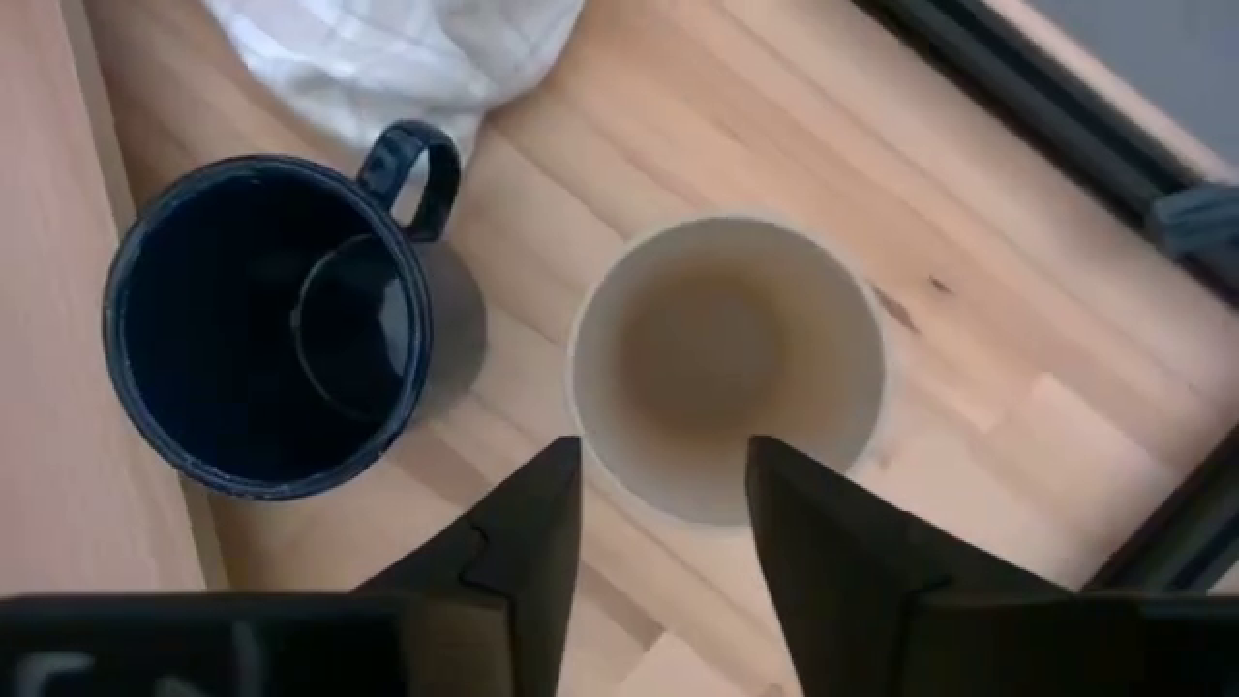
> What would you say the width of the dark navy mug at [271, 330] is?
It measures about 3.8 inches.
> How much distance lies between the tan cup at [726, 368] and the dark navy mug at [271, 330], point to point?
That's roughly 7.3 inches.
> I want to know how far the tan cup at [726, 368] is from the camera.
Depth: 10.3 inches.
